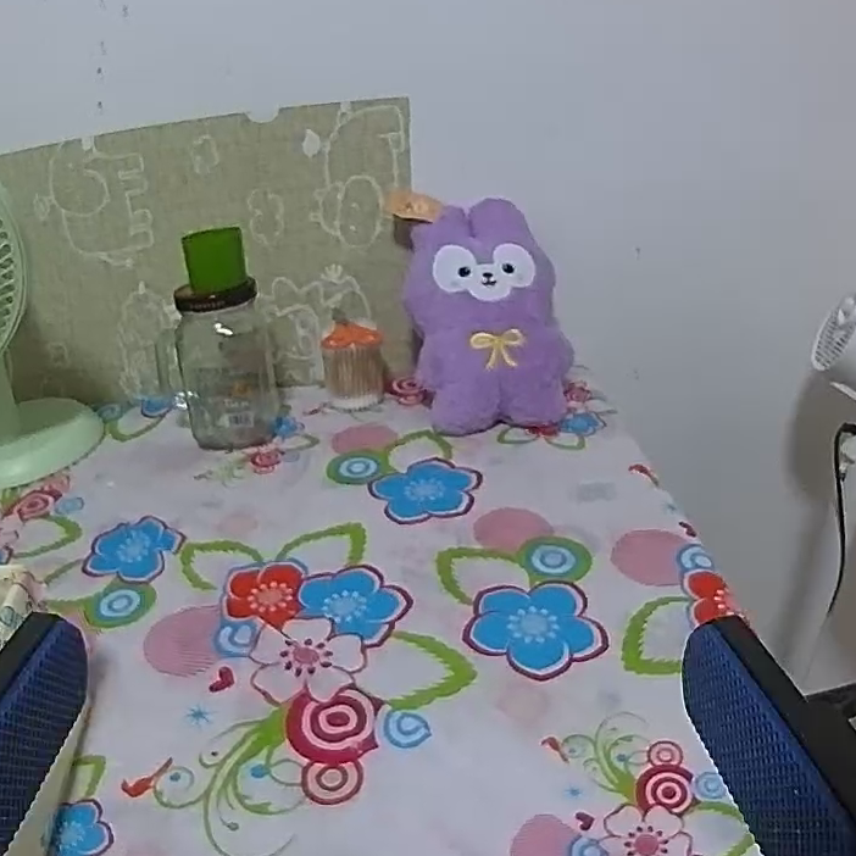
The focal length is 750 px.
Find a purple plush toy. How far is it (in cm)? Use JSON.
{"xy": [494, 360], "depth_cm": 62.4}
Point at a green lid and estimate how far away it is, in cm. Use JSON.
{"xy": [216, 260], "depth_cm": 60.1}
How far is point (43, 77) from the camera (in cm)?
64.6
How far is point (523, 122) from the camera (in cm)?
68.2
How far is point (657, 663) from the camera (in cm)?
36.8
